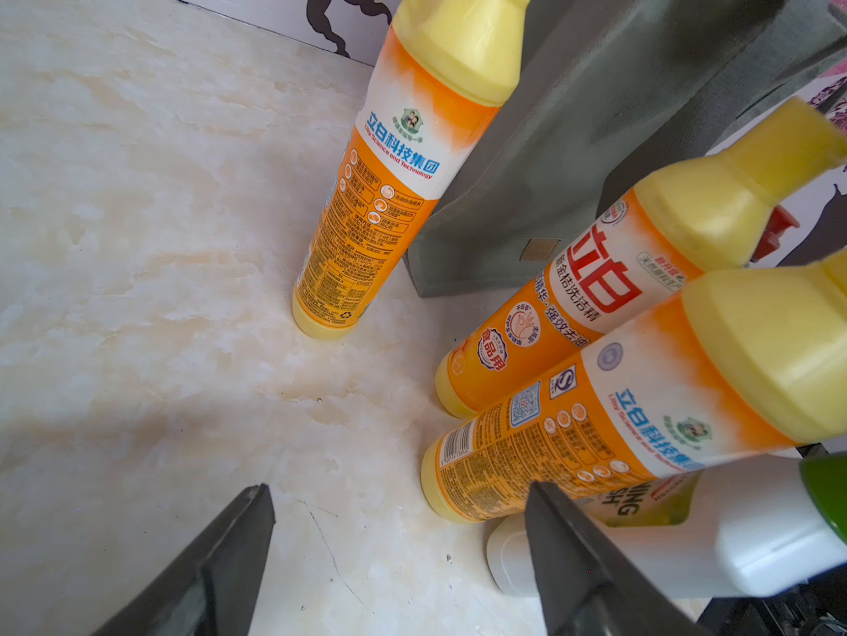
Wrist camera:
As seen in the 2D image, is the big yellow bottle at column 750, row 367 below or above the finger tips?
Above.
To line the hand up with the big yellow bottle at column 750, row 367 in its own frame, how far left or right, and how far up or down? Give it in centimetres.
9.8cm to the right; 2.9cm up.
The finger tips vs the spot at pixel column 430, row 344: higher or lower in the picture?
Lower.
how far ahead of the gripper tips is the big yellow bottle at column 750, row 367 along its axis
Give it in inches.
0.7in.
